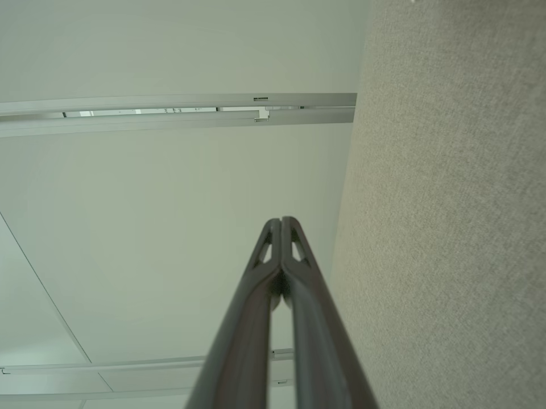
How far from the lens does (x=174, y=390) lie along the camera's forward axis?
118.4cm

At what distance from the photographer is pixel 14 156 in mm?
637

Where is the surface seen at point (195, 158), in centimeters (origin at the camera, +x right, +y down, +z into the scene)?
(-19.2, -11.4, 69.3)

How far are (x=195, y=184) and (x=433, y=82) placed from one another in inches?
24.51

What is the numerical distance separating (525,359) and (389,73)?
23.3 cm

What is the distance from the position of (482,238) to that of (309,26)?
0.573m

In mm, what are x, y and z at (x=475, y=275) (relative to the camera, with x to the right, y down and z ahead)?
(116, 41, 158)

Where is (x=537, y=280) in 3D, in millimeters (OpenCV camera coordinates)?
(120, 34, 123)

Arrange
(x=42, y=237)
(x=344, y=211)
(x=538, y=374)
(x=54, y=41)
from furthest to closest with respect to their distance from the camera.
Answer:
1. (x=42, y=237)
2. (x=54, y=41)
3. (x=344, y=211)
4. (x=538, y=374)

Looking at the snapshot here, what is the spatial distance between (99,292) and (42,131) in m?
0.503

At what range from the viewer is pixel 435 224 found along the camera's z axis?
19.1 centimetres

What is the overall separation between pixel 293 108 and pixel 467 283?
1.841ft

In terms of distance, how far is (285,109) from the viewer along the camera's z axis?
65.0 centimetres

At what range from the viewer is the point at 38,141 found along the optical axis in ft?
2.070

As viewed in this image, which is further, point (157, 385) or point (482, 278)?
point (157, 385)

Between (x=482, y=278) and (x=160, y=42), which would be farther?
(x=160, y=42)

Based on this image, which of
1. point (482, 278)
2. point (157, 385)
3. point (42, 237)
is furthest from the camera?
point (157, 385)

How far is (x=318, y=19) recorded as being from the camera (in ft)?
1.861

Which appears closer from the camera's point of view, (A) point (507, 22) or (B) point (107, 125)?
(A) point (507, 22)

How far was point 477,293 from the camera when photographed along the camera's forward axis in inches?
6.18

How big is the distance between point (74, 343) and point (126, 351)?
0.179 metres

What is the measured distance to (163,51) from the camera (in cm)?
57.4

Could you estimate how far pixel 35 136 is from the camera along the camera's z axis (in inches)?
24.58
